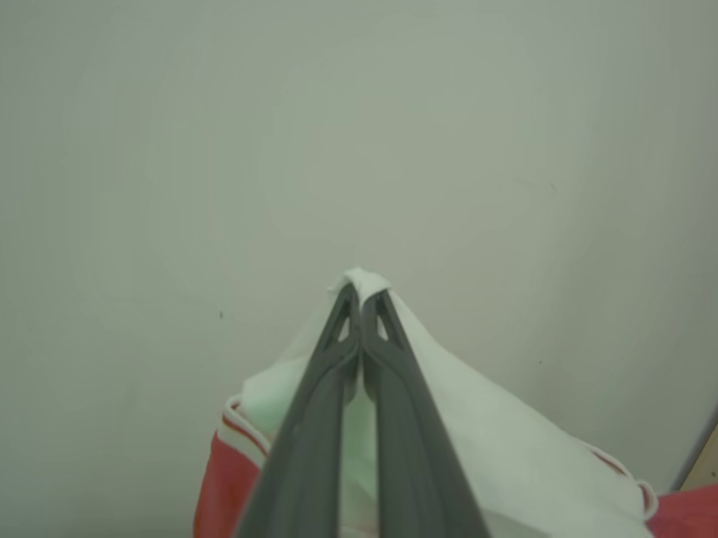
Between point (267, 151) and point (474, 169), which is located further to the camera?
point (474, 169)

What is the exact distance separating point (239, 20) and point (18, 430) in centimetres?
51.7

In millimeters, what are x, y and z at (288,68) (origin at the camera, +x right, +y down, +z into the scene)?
(-80, -228, 418)

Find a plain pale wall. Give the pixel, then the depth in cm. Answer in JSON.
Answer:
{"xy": [100, 150], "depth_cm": 36.7}

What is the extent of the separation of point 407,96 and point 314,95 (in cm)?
12.1

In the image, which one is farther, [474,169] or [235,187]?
[474,169]

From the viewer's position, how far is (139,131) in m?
0.377

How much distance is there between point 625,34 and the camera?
0.529m

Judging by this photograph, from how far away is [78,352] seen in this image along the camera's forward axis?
393 mm

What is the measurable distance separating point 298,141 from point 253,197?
0.087m

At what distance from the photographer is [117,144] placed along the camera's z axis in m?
0.372

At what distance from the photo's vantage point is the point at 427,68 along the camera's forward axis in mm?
470

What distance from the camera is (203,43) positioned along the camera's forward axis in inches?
15.01

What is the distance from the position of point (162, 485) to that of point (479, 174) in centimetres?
61.1

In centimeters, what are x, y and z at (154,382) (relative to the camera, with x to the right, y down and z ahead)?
(-25.0, 13.9, 43.2)

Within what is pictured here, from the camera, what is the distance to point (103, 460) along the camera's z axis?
1.402 ft

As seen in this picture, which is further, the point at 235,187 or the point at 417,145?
the point at 417,145

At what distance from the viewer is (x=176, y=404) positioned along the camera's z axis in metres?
0.449
